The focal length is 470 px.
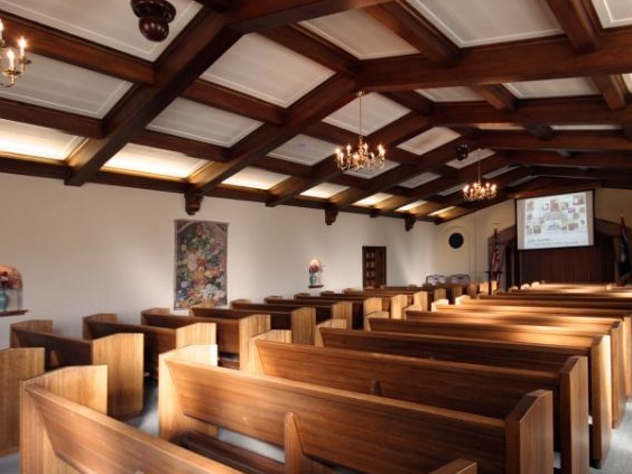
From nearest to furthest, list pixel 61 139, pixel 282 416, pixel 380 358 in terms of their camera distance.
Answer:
1. pixel 282 416
2. pixel 380 358
3. pixel 61 139

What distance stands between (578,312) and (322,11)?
3796mm

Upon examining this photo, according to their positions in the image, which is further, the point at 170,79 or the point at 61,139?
the point at 61,139

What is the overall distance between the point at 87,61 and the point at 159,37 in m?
1.42

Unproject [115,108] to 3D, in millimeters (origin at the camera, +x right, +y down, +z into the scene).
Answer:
(-2172, -1407, 5312)

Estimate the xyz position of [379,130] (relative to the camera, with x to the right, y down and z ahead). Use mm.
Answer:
(990, -1644, 7216)

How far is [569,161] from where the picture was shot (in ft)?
29.2

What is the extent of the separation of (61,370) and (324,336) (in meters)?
1.97

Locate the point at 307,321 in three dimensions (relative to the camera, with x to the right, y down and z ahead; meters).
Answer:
(-0.09, 1.03, 5.76)

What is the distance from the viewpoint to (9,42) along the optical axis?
152 inches

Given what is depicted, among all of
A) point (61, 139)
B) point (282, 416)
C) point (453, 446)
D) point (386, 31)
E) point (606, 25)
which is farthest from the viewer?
point (61, 139)

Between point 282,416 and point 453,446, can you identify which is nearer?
point 453,446

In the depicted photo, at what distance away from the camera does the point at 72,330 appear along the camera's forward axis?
247 inches

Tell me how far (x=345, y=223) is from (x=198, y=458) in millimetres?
9793

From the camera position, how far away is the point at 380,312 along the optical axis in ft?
20.9

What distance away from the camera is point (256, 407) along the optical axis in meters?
2.21

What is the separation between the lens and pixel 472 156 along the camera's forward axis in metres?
9.67

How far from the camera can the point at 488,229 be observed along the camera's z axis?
13.5m

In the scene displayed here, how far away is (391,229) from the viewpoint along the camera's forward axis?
1251 cm

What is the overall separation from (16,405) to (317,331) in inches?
85.7

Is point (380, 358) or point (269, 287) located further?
point (269, 287)

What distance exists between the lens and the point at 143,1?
10.0ft

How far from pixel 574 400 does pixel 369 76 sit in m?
4.09
